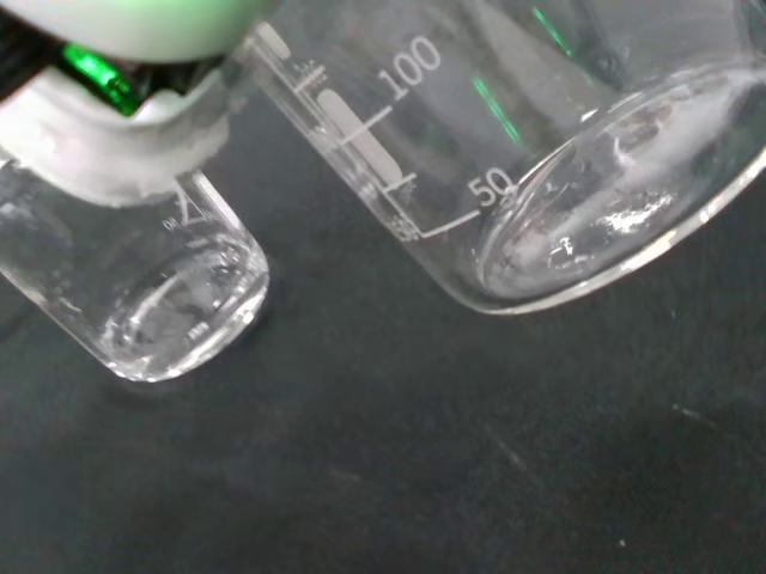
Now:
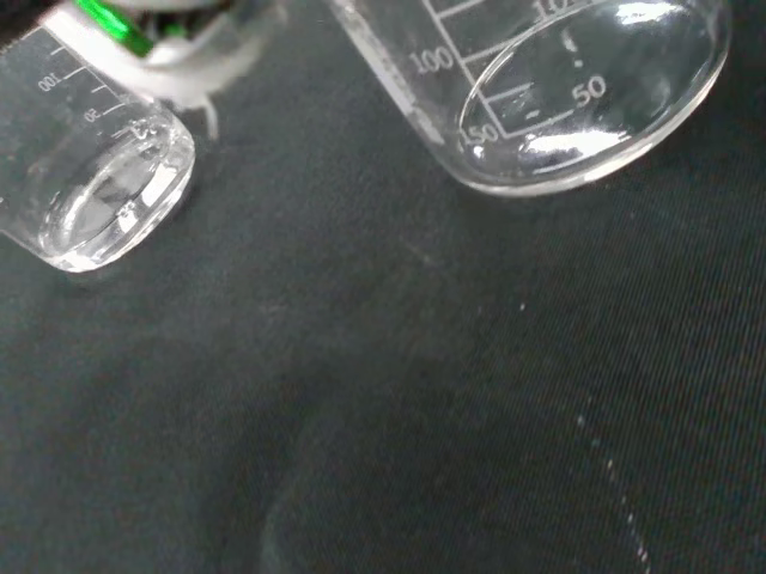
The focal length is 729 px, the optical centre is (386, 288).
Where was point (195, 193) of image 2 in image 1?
[266, 319]
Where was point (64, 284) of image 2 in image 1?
[118, 389]
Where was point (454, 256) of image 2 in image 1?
[545, 463]
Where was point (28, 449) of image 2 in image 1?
out of view
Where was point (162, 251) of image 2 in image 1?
[227, 378]
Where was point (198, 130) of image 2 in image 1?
[272, 253]
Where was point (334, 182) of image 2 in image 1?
[415, 344]
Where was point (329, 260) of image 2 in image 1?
[408, 433]
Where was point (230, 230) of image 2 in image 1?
[301, 371]
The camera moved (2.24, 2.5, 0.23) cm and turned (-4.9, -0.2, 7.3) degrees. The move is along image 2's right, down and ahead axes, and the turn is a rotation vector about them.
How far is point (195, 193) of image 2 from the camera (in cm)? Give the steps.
In image 1: (266, 319)
Lens distortion: small
With the camera's turn undone = (266, 319) rotated by (4.9, 0.2, -7.3) degrees = (270, 272)
Parallax in y = 272 - 193 = 79 px
Pixels from centre = 272 - 288 = -16 px
Depth = (focal length × move down - pixels from centre × move ahead) / parallax = (729 × 2.5 - (-16) × 0.23) / 79 = (1822.5 - (-3.68)) / 79 = 1826.18 / 79 = 23.1 cm
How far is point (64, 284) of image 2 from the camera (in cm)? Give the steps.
In image 1: (118, 389)
Lens distortion: small
With the camera's turn undone = (118, 389) rotated by (4.9, 0.2, -7.3) degrees = (134, 359)
Parallax in y = 359 - 284 = 75 px
Pixels from centre = 359 - 288 = 71 px
Depth = (focal length × move down - pixels from centre × move ahead) / parallax = (729 × 2.5 - 71 × 0.23) / 75 = (1822.5 - 16.33) / 75 = 1806.17 / 75 = 24.1 cm
